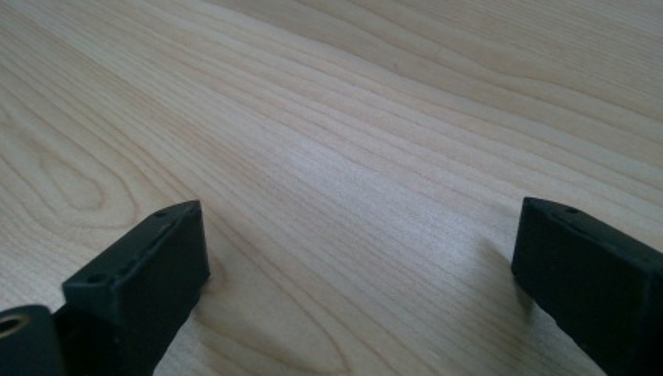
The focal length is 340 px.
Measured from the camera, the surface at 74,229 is 0.11 m away.
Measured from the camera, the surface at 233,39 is 0.15 m away.
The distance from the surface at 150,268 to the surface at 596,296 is 0.08 m.
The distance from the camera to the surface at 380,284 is 0.10 m.
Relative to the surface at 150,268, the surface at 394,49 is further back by 0.08 m.
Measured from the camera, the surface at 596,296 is 0.06 m away.
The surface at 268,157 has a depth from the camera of 0.12 m.
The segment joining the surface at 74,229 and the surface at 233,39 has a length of 0.10 m.
